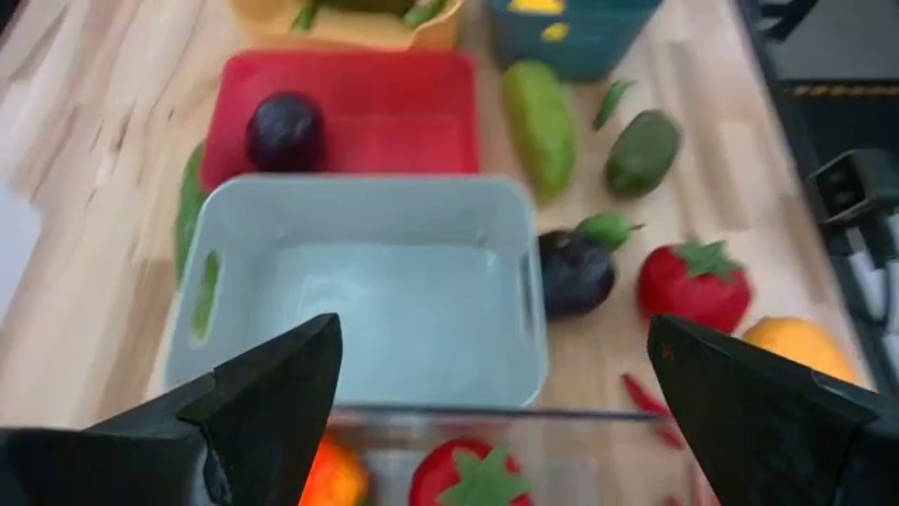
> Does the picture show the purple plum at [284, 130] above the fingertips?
Yes
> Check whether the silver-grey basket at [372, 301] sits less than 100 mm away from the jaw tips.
No
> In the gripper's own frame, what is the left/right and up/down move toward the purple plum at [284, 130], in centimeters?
left: 13.2; up: 3.1
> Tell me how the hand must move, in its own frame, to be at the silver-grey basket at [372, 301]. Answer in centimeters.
left: 6.9; down: 8.5; forward: 19.9
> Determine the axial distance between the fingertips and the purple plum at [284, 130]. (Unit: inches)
9.4
